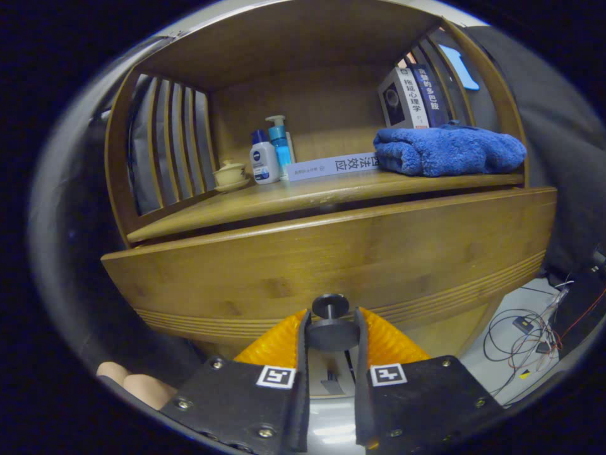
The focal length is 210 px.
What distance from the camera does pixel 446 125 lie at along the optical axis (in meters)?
0.247

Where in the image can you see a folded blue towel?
[447,150]

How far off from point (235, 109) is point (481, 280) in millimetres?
656

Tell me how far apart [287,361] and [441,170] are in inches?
8.21

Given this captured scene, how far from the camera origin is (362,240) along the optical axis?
0.457 ft

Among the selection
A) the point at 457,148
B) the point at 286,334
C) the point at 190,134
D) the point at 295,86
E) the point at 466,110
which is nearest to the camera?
the point at 286,334

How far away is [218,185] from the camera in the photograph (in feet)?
1.654

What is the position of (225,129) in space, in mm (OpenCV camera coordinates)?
(-225, -307, 485)

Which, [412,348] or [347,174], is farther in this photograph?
[347,174]

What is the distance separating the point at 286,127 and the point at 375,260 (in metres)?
0.474

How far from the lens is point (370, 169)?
13.24 inches

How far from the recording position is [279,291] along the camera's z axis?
15.6 cm

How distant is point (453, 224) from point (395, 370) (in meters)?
0.129

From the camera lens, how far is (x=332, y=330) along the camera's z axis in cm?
11.1

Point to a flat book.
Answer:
(330,167)

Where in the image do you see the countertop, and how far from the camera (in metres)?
[279,196], 0.206 metres

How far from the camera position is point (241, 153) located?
50.8 cm

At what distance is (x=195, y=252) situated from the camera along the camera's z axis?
153 mm

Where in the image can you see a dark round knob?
(333, 333)

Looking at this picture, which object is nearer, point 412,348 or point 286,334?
point 412,348

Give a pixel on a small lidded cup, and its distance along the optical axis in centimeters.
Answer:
[229, 173], 43.5 centimeters

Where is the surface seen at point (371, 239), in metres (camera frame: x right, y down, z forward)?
(0.048, 0.009, 0.139)
